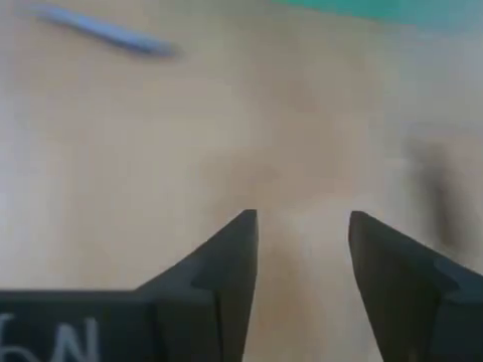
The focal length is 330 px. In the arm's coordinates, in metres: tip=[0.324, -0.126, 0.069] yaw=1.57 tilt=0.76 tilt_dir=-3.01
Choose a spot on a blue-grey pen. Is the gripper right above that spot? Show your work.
Blue-grey pen: pixel (141, 43)
Going straight down, the gripper lands at: (307, 267)
Offset right in the picture ≈ -0.116 m
Offset up in the picture ≈ 0.161 m
Picture right, in the arm's axes = (cos(yaw), sin(yaw)) = (cos(1.57), sin(1.57)) = (0.001, 1.000)
Picture up, in the arm's axes = (-sin(yaw), cos(yaw)) = (-1.000, 0.001)
Move = offset right × picture right + offset up × picture up = -0.116 × (0.001, 1.000) + 0.161 × (-1.000, 0.001) = (-0.161, -0.116) m
Goal = tip + move = (0.324, -0.126) + (-0.161, -0.116) = (0.163, -0.242) m
Distance to move = √((-0.161)² + (-0.116)²) = 0.198 m
Lined up (within 0.02 m)? 0.198 ≥ 0.02, so no
